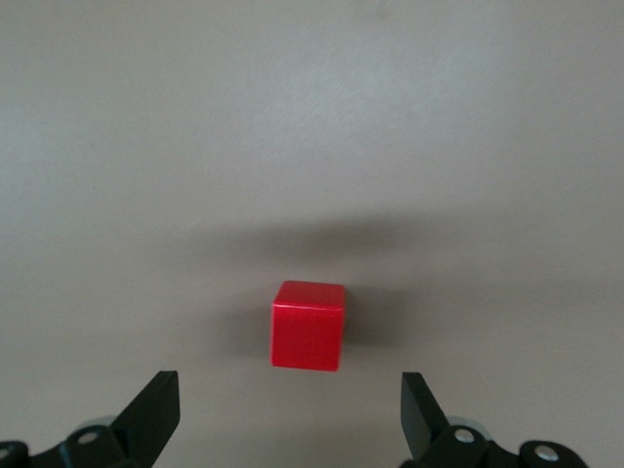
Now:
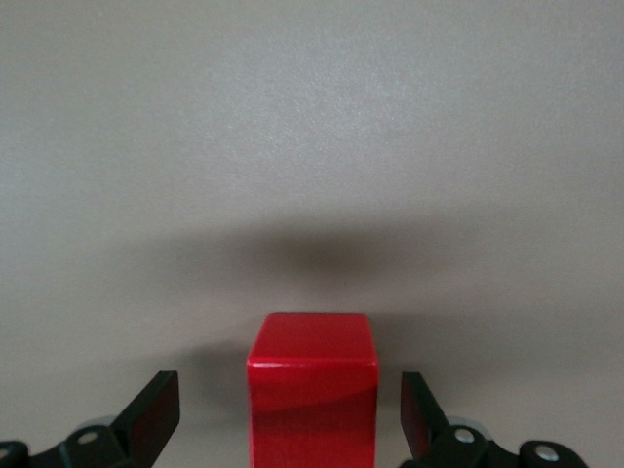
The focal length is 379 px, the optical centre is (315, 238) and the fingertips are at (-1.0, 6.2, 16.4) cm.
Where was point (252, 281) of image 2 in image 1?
[269, 261]
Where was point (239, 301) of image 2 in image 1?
[260, 274]
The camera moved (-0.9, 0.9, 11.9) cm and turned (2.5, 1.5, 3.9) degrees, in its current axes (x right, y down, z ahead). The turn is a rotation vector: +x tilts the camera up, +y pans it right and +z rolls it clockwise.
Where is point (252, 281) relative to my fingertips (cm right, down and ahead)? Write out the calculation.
In image 1: (269, 261)
Lens distortion: small, but the point shifts too little to triangulate reliably
Depth ≈ 17.8 cm
Right of the camera = (x - centre x) · depth / focal length = (252 - 315) · 17.8 / 379 = -3.0 cm
Down from the camera = (y - centre y) · depth / focal length = (281 - 238) · 17.8 / 379 = 2.0 cm
Offset = (right, down, depth) - fingertips = (-3.0, 2.0, 17.8) - (-1.0, 6.2, 16.4) = (-2.0, -4.2, 1.4) cm
Between the fingers? no
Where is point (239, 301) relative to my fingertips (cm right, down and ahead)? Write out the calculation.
In image 1: (260, 274)
Lens distortion: small, but the point shifts too little to triangulate reliably
Depth ≈ 18.0 cm
Right of the camera = (x - centre x) · depth / focal length = (239 - 315) · 18.0 / 379 = -3.6 cm
Down from the camera = (y - centre y) · depth / focal length = (301 - 238) · 18.0 / 379 = 3.0 cm
Offset = (right, down, depth) - fingertips = (-3.6, 3.0, 18.0) - (-1.0, 6.2, 16.4) = (-2.6, -3.2, 1.6) cm
Between the fingers? no
